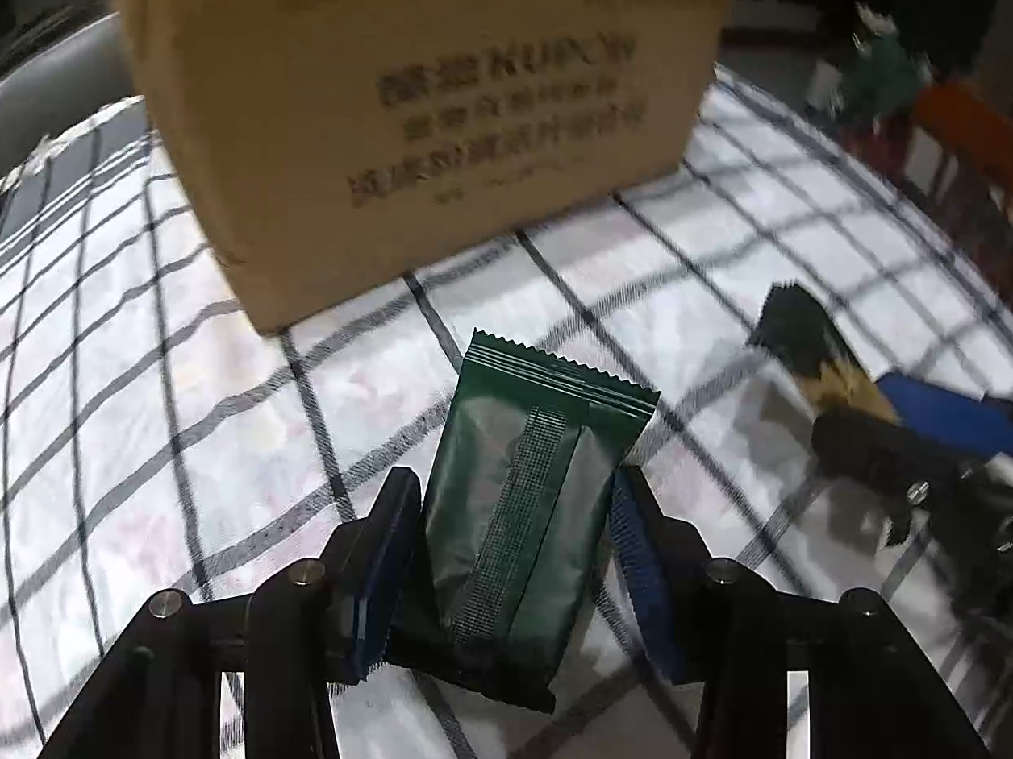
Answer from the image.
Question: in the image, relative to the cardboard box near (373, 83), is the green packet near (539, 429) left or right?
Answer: right

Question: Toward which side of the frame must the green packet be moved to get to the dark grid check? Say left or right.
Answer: left

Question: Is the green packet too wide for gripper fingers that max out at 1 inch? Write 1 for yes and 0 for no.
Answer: 1

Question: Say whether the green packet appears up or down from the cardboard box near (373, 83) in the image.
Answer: down

